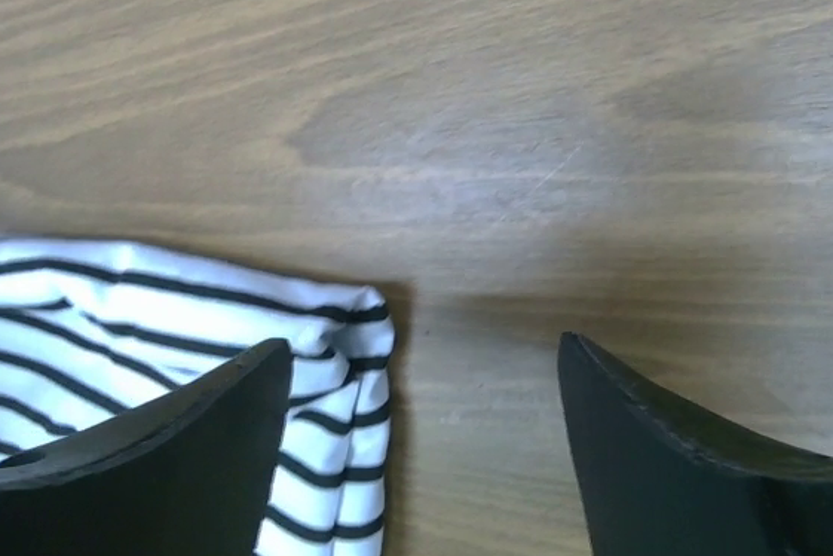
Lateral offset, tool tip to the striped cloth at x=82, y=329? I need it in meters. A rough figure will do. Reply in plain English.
The side-to-side move that centers the gripper on the striped cloth at x=82, y=329 is 0.14m to the left.
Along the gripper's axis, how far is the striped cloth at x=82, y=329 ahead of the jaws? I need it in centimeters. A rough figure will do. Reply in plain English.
Along the gripper's pointing direction, the striped cloth at x=82, y=329 lies ahead of the fingertips by 5cm.
